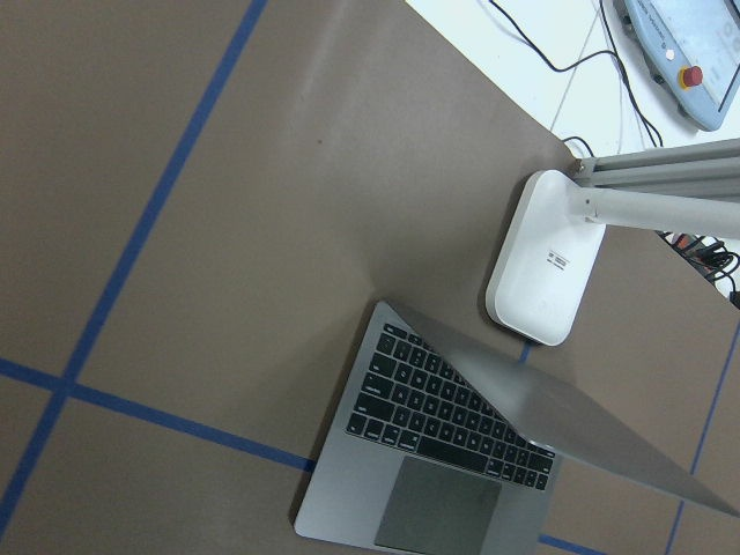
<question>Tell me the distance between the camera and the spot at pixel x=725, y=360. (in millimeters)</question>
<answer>roughly 796 millimetres</answer>
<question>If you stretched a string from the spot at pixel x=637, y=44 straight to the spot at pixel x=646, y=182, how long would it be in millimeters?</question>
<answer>roughly 401 millimetres</answer>
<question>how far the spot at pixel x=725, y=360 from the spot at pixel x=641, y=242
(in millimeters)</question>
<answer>roughly 281 millimetres</answer>
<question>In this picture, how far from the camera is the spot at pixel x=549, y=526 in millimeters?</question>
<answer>roughly 627 millimetres</answer>
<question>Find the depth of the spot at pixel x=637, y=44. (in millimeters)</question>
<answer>roughly 807 millimetres</answer>
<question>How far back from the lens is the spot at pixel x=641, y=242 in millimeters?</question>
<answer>roughly 673 millimetres</answer>
